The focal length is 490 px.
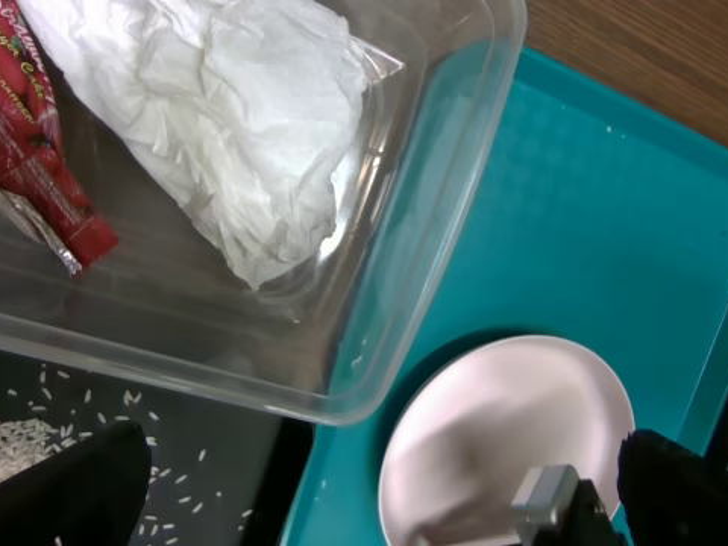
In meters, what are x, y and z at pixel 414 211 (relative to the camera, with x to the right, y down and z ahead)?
(0.027, -0.033, 0.263)

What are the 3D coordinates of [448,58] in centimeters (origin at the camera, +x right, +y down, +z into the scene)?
(4.7, -11.9, 27.1)

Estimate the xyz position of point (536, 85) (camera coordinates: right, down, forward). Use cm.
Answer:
(10.6, -11.5, 29.6)

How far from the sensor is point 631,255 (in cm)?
33.5

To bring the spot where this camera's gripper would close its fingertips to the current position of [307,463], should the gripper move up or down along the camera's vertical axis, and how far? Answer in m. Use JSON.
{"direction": "down", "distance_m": 0.079}

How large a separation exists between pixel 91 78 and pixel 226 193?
6.9 centimetres

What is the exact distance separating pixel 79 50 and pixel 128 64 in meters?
0.02

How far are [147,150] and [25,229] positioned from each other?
60 mm

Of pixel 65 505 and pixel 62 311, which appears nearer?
pixel 65 505

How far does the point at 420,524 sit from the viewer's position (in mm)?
326

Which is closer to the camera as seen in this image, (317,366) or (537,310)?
(317,366)

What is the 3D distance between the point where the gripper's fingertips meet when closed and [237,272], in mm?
164

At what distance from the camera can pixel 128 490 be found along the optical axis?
0.09 metres

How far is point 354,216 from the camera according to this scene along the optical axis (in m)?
0.28

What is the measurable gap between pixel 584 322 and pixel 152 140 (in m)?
0.29

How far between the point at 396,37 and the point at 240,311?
17.4 cm

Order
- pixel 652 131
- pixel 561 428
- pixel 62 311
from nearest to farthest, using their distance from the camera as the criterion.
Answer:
1. pixel 62 311
2. pixel 652 131
3. pixel 561 428

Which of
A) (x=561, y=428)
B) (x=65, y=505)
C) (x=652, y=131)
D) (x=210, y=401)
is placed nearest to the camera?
(x=65, y=505)

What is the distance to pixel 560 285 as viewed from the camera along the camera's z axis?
1.066ft

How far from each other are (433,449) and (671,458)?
257 millimetres

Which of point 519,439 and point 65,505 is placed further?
point 519,439

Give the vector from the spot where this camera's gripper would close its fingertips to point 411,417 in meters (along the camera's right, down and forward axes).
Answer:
(0.027, 0.057, 0.214)

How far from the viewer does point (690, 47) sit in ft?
1.06

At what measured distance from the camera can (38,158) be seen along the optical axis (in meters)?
0.21

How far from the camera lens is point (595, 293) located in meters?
0.33

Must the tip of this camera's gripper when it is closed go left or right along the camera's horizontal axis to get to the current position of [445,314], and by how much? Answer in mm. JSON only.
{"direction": "right", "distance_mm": 48}

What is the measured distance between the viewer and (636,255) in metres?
0.34
